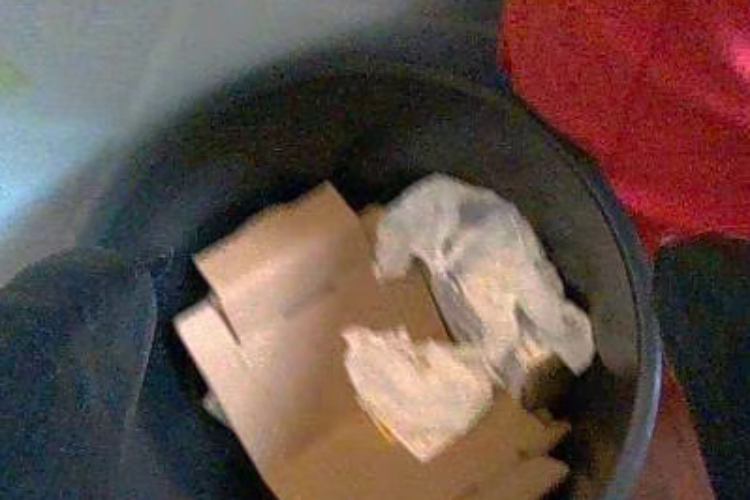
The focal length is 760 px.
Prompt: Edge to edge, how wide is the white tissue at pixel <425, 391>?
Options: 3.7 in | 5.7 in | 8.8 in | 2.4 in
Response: 3.7 in

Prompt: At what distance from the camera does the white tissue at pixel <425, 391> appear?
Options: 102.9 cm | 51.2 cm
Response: 51.2 cm

